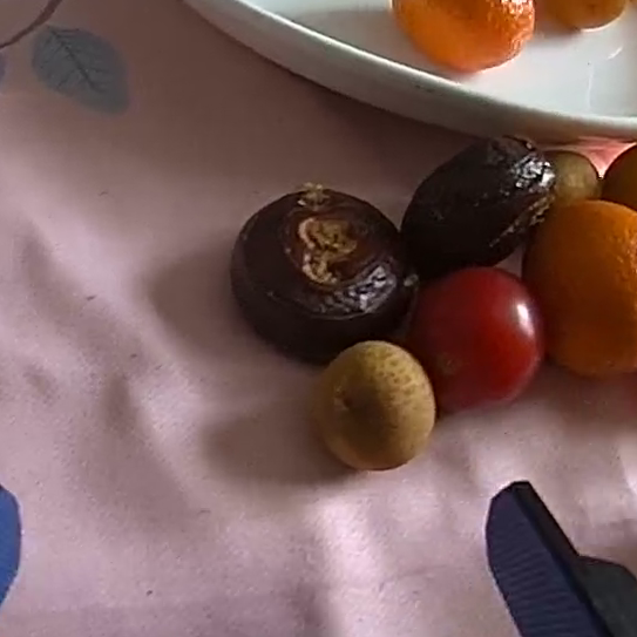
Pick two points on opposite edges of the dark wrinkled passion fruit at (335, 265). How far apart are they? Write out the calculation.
Physical span: about 3.9 cm
Opposite edges: (238, 307), (401, 238)
Apparent span = sqrt((401 - 238)^2 + (307 - 238)^2) = 177 px
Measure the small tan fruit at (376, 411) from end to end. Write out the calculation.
Physical span: about 2.5 cm
Opposite edges: (339, 356), (409, 460)
Apparent span = sqrt((409 - 339)^2 + (460 - 356)^2) = 125 px
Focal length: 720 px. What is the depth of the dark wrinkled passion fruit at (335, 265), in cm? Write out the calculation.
Depth = focal length * physical span / apparent span = 720 * 3.9 / 177 = 15.9 cm
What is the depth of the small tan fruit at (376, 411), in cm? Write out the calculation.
Depth = focal length * physical span / apparent span = 720 * 2.5 / 125 = 14.4 cm
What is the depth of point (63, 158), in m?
0.185
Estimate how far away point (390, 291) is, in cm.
15.2
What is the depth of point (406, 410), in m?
0.134
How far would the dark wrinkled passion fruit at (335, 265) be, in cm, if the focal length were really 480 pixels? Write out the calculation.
Depth = focal length * physical span / apparent span = 480 * 3.9 / 177 = 10.6 cm
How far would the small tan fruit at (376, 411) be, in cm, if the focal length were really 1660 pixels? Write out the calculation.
Depth = focal length * physical span / apparent span = 1660 * 2.5 / 125 = 33.2 cm
